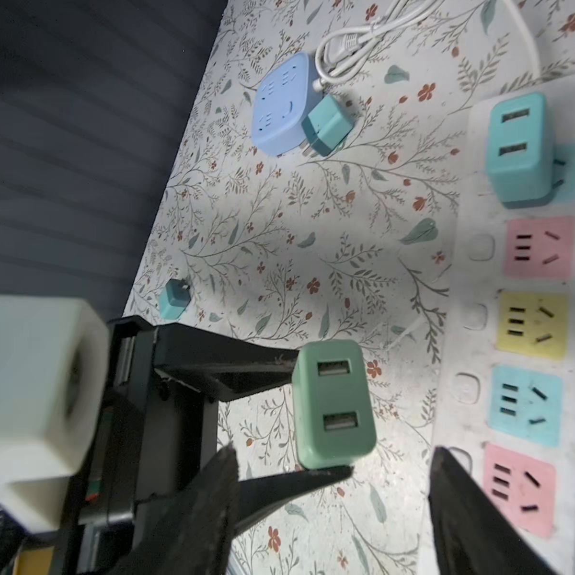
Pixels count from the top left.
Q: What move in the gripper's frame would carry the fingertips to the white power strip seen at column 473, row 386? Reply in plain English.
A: The fingertips will meet the white power strip seen at column 473, row 386 after a gripper-frame move of 0.086 meters right, 0.054 meters down and 0.084 meters forward.
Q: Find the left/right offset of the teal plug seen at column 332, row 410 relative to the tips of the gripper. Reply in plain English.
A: The side offset from the fingertips to the teal plug seen at column 332, row 410 works out to 0.001 meters right.
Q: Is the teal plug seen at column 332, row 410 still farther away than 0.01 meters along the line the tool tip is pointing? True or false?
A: true
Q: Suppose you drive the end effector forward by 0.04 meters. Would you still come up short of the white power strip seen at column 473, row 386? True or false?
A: true
